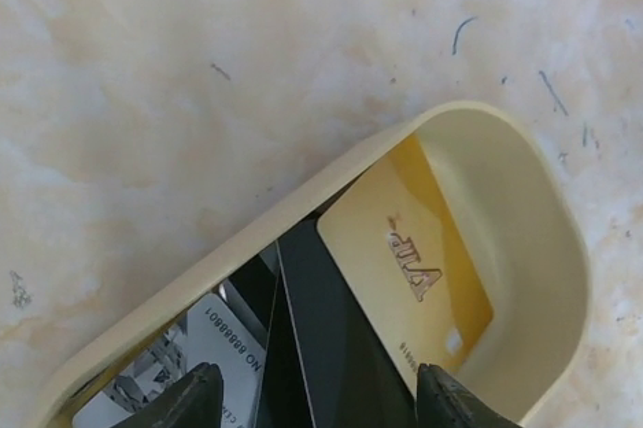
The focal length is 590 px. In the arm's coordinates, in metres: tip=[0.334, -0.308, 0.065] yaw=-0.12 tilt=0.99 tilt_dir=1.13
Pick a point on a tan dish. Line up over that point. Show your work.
Tan dish: pixel (516, 224)
Where the gripper would land: (265, 371)
Error right in the image ≈ 0.095 m
Error up in the image ≈ 0.053 m
Image right, in the arm's axes = (cos(yaw), sin(yaw)) = (cos(-0.12), sin(-0.12)) = (0.993, -0.120)
Image up, in the arm's axes = (-sin(yaw), cos(yaw)) = (0.120, 0.993)
Move = error right × image right + error up × image up = 0.095 × (0.993, -0.120) + 0.053 × (0.120, 0.993) = (0.101, 0.041) m
Goal = tip + move = (0.334, -0.308) + (0.101, 0.041) = (0.435, -0.267) m
Length of the move = √(0.101² + 0.041²) = 0.109 m
Already lined up (within 0.02 m)? 0.109 ≥ 0.02, so no
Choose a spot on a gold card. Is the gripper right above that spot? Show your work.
Gold card: pixel (387, 228)
Where the gripper would land: (265, 371)
Error right in the image ≈ 0.038 m
Error up in the image ≈ 0.046 m
Image right, in the arm's axes = (cos(yaw), sin(yaw)) = (cos(-0.12), sin(-0.12)) = (0.993, -0.120)
Image up, in the arm's axes = (-sin(yaw), cos(yaw)) = (0.120, 0.993)
Move = error right × image right + error up × image up = 0.038 × (0.993, -0.120) + 0.046 × (0.120, 0.993) = (0.043, 0.041) m
Goal = tip + move = (0.334, -0.308) + (0.043, 0.041) = (0.377, -0.267) m
Length of the move = √(0.043² + 0.041²) = 0.059 m
Lined up (within 0.02 m)? 0.059 ≥ 0.02, so no
